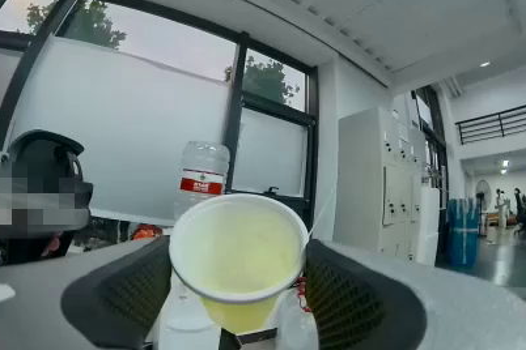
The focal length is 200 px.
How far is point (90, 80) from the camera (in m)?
1.23
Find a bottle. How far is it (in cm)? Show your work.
Pixel: (206, 162)
Edge pixels: (179, 178), (223, 185)
Apparent size = sqrt((223 - 179)^2 + (185 - 178)^2) = 45 px
Physical size: about 20.6 cm
Depth = focal length * physical size / apparent size = 200 * 20.6 / 45 = 91.6 cm
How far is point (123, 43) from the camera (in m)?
1.36
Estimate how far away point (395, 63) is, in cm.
203.8
